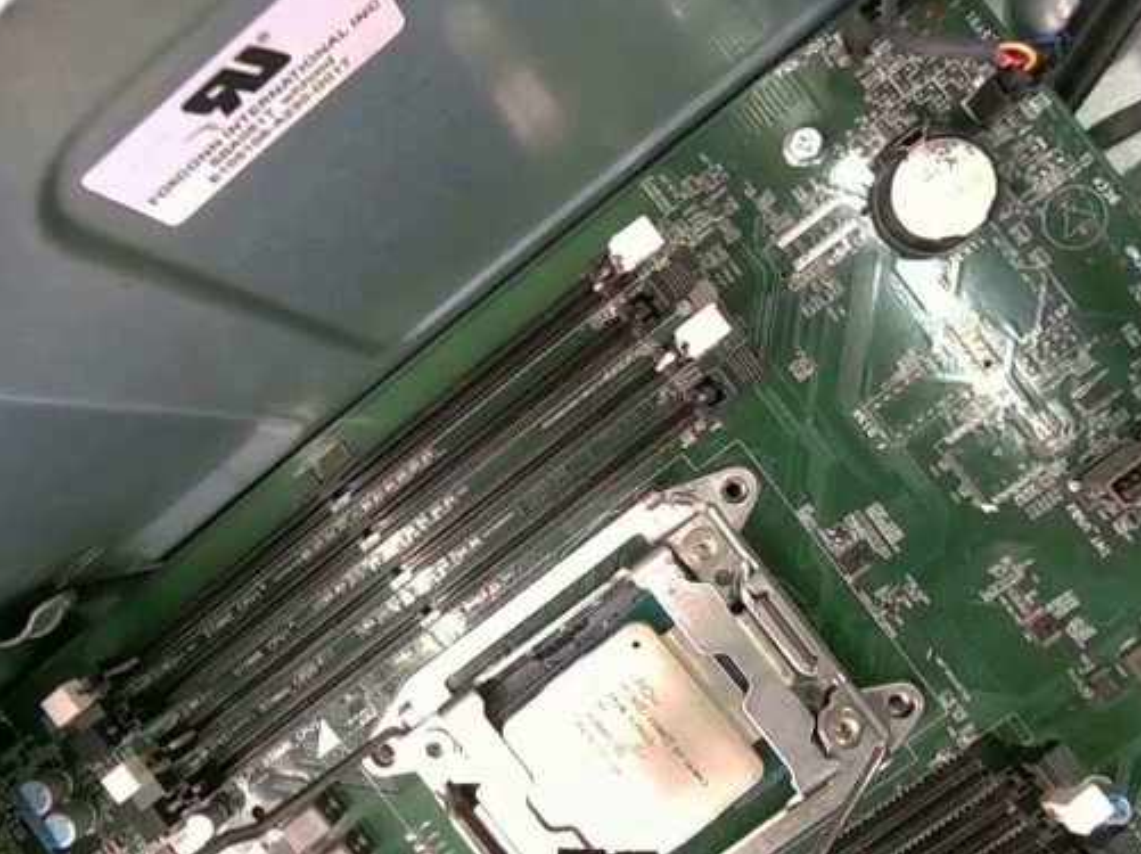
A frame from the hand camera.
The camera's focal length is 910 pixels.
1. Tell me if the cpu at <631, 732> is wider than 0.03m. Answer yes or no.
yes
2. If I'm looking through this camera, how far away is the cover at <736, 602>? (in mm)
182mm
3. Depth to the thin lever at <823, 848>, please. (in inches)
6.8in
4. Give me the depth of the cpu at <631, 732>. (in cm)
18.3cm
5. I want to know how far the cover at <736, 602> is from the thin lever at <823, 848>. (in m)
0.050m
